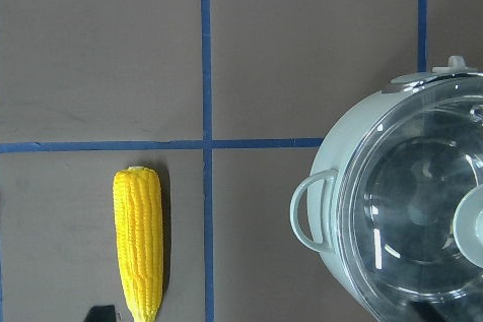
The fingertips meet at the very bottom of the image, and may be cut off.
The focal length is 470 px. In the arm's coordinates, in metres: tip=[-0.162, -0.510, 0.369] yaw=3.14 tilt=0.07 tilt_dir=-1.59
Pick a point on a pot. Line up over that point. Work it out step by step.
Pot: at (423, 184)
Going straight down, the gripper lands at: (231, 186)
Error right in the picture ≈ 0.187 m
Error up in the picture ≈ 0.007 m
Picture right, in the arm's axes = (cos(yaw), sin(yaw)) = (cos(3.14), sin(3.14)) = (-1.000, 0.002)
Picture up, in the arm's axes = (-sin(yaw), cos(yaw)) = (-0.002, -1.000)
Move = error right × picture right + error up × picture up = 0.187 × (-1.000, 0.002) + 0.007 × (-0.002, -1.000) = (-0.187, -0.007) m
Goal = tip + move = (-0.162, -0.510) + (-0.187, -0.007) = (-0.349, -0.517) m
Length of the move = √((-0.187)² + (-0.007)²) = 0.187 m
Lined up already (within 0.02 m)? 0.187 ≥ 0.02, so no
